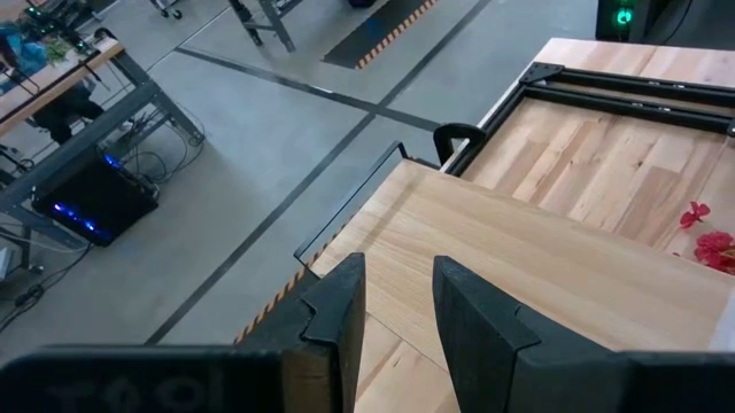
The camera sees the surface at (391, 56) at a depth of two hundred sixty-nine centimetres.
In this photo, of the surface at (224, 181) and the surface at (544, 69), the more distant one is the surface at (224, 181).
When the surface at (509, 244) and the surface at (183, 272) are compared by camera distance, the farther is the surface at (183, 272).
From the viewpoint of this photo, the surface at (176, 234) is two hundred thirty-three centimetres away.
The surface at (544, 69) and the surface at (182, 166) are two hundred seventy-four centimetres apart.
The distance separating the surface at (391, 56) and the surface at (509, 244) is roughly two hundred fifty-eight centimetres.
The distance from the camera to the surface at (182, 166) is two hundred eighty-one centimetres.
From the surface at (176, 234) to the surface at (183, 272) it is thirty-five centimetres.
